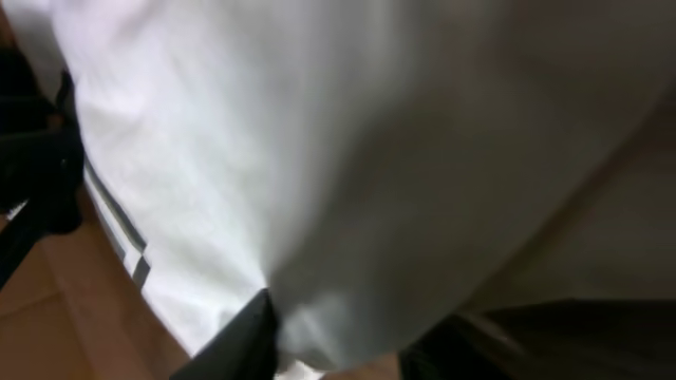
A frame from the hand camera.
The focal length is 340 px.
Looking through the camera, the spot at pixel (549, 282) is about 6.9 cm away.
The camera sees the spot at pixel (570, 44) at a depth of 5.3 cm.
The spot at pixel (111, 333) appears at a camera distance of 41.9 cm.
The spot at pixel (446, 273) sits 7.7 cm from the camera.
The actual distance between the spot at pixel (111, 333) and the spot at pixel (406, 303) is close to 46.8 cm.
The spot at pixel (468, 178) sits 6.8 cm from the camera.
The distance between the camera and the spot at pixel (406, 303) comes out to 8.6 cm.
